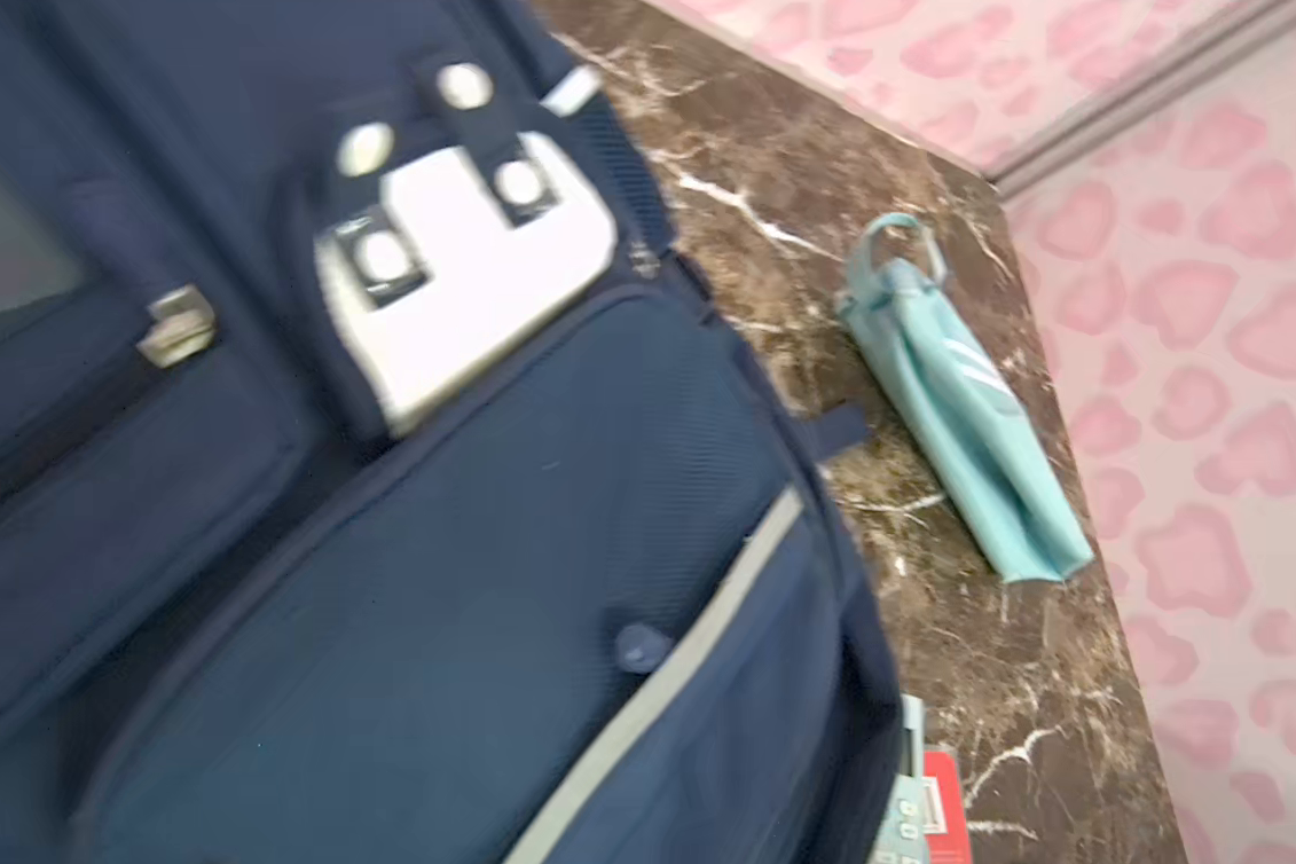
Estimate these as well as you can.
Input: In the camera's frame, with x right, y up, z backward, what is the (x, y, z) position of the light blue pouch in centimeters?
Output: (19.1, 6.0, -46.7)
